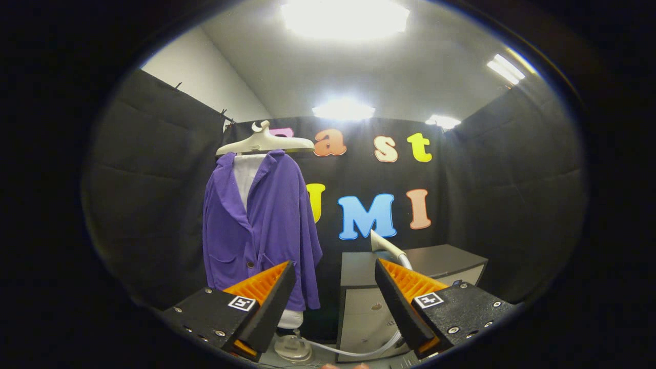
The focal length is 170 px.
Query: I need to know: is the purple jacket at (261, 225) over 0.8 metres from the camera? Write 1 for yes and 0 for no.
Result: 0
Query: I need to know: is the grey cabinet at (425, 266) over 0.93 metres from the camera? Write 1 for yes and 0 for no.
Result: 0
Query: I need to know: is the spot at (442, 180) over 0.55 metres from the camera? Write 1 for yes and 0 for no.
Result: 1
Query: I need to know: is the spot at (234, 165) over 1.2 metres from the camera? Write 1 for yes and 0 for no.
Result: 0
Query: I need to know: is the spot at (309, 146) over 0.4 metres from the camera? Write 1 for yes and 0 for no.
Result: 1
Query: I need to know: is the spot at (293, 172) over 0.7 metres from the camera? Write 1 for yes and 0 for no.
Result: 0
